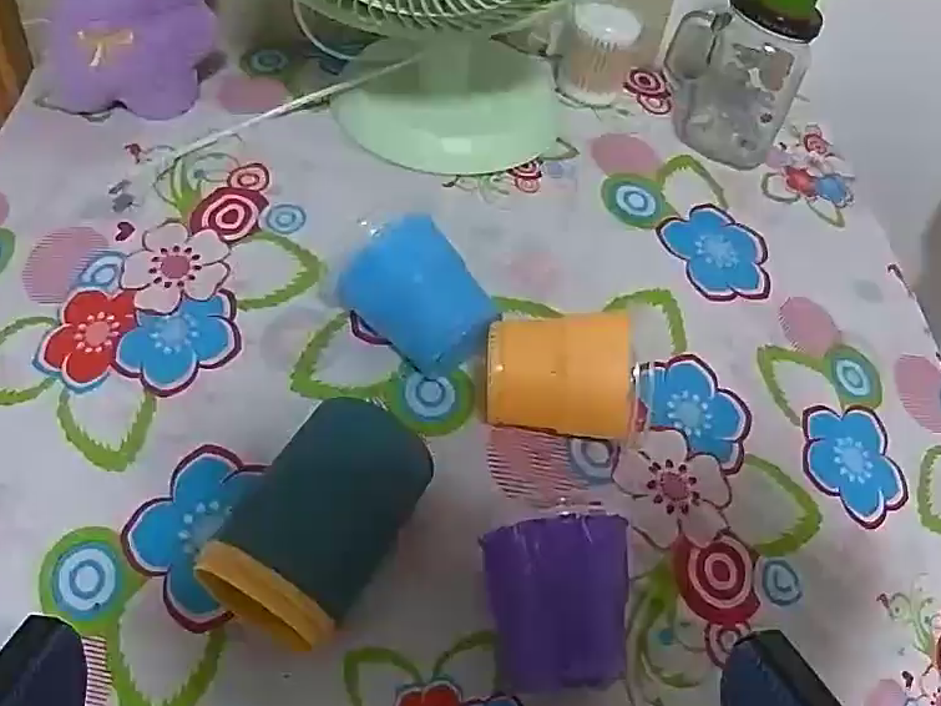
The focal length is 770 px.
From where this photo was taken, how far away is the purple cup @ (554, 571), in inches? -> Around 12.2 inches
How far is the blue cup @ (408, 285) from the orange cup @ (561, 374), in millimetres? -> Around 92 millimetres
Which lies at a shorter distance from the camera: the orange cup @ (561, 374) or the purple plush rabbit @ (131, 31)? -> The orange cup
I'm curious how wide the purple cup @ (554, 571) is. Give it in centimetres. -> Around 5.9 centimetres
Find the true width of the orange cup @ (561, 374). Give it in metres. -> Around 0.073 metres
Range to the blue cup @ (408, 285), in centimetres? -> Around 39.6 centimetres
